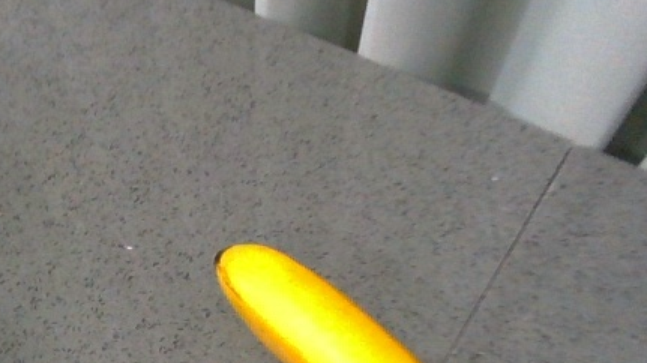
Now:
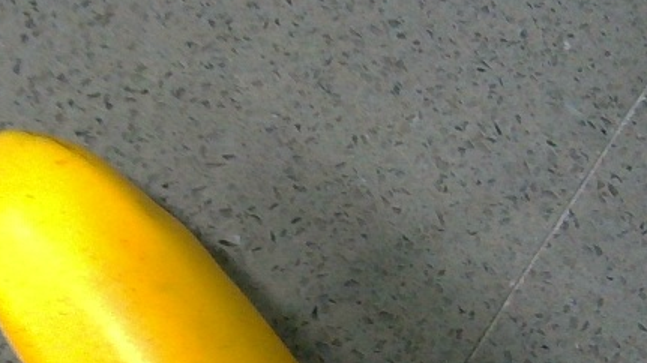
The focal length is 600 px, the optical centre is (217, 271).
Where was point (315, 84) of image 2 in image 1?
[363, 216]
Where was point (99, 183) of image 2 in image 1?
[277, 255]
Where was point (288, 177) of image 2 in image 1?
[356, 258]
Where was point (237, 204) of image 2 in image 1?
[333, 272]
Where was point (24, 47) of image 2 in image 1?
[226, 220]
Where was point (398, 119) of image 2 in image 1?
[408, 226]
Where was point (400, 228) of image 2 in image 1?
[416, 274]
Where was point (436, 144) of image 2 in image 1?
[429, 234]
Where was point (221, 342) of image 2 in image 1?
[332, 299]
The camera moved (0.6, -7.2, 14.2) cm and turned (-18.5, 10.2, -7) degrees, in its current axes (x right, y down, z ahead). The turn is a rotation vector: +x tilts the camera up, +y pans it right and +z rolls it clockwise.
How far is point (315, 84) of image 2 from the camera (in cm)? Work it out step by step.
In image 1: (363, 216)
Lens distortion: small
With the camera's turn undone = (363, 216) rotated by (18.5, -10.2, 7) degrees = (278, 25)
Shift in y = 25 - 84 = -59 px
Pixels from centre = 25 - 271 = -246 px
Depth = (focal length * move down - pixels from centre * move ahead) / shift = (600 * (-7.2) - (-246) * 14.2) / (-59) = (-4320 - (-3493.2)) / (-59) = -826.8 / (-59) = 14.0 cm
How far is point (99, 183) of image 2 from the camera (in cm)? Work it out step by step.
In image 1: (277, 255)
Lens distortion: small
With the camera's turn undone = (277, 255) rotated by (18.5, -10.2, 7) degrees = (184, 54)
Shift in y = 54 - 183 = -129 px
Pixels from centre = 54 - 271 = -217 px
Depth = (focal length * move down - pixels from centre * move ahead) / shift = (600 * (-7.2) - (-217) * 14.2) / (-129) = (-4320 - (-3081.4)) / (-129) = -1238.6 / (-129) = 9.6 cm
